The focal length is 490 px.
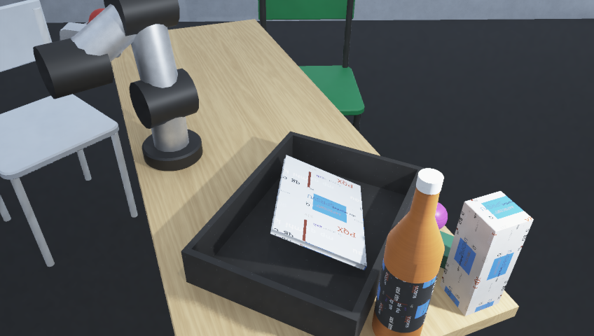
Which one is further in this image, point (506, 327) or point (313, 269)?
point (506, 327)

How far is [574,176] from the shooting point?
7.936 feet

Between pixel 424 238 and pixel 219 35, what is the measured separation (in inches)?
50.65

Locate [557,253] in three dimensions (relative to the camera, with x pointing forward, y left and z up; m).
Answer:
(2.002, -1.067, -0.348)

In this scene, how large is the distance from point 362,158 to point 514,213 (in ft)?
1.22

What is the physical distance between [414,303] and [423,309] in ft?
0.10

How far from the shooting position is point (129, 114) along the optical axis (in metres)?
1.27

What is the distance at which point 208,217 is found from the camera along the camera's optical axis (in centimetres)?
96.2

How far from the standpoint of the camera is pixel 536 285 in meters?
1.87

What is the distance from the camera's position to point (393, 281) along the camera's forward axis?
2.177 feet

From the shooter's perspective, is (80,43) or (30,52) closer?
(80,43)

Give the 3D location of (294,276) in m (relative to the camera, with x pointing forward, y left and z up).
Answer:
(0.843, 0.004, -0.186)

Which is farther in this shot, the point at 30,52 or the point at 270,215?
the point at 30,52

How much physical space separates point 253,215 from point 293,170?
11.8 centimetres

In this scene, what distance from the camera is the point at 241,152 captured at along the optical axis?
113.8cm

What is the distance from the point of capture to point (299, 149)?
1079mm

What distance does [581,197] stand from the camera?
2.29m
